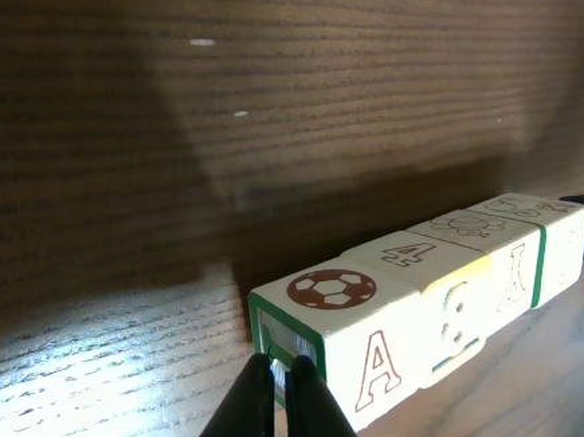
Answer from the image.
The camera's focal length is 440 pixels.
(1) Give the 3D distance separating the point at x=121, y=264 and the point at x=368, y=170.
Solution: My estimate is 0.075m.
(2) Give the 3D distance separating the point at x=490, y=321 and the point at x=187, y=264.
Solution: My estimate is 0.087m.
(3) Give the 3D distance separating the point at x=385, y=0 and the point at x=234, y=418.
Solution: My estimate is 0.110m.
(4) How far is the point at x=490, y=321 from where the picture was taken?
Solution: It's about 0.126m away.
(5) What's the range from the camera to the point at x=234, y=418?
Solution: That's 0.065m.
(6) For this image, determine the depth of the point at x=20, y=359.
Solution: Roughly 0.090m from the viewpoint.
